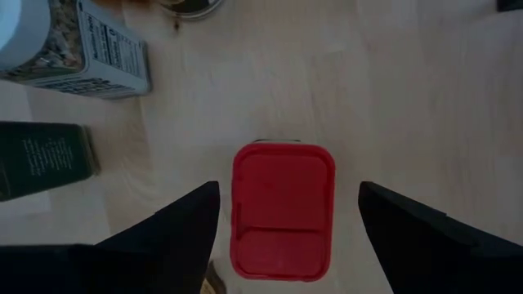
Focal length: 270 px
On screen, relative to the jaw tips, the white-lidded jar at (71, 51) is higher.
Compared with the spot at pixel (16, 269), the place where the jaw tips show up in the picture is higher.
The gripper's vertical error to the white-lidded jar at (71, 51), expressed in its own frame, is 55 mm up.
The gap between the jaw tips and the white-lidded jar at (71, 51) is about 115 mm.
